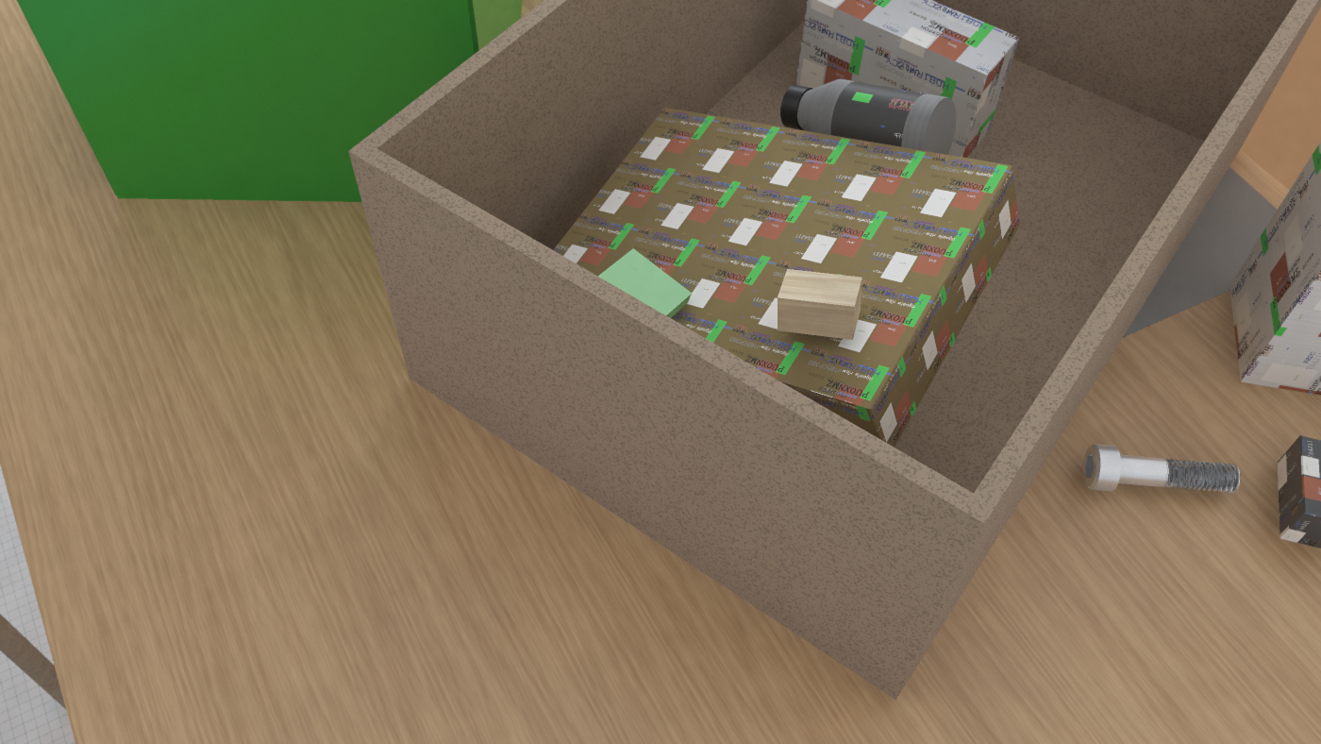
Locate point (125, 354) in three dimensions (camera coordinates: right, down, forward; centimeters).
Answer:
(-38.9, -1.3, 84.3)

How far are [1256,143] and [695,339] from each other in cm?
109.6

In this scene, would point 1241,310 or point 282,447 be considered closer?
point 282,447

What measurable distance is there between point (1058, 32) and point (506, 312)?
23.99 inches

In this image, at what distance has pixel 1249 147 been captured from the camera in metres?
1.399

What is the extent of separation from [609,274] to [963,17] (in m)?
0.417

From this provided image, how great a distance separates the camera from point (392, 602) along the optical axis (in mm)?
732

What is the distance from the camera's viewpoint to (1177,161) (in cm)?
97.8

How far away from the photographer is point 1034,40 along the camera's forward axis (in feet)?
3.373

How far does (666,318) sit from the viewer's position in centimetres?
59.0

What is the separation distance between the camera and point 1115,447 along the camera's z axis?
778 millimetres

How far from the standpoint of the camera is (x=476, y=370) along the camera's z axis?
2.469 feet

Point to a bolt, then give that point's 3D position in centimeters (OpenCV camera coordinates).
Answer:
(1155, 471), at (33.0, 6.6, 77.2)

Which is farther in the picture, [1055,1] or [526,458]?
[1055,1]

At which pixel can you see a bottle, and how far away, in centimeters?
(872, 114), 76.3 centimeters

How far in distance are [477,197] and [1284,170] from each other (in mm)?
1052

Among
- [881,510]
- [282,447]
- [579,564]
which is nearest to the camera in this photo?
[881,510]

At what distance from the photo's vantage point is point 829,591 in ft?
2.160

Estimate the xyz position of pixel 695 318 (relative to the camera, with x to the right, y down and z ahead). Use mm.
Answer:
(22, -33, 719)
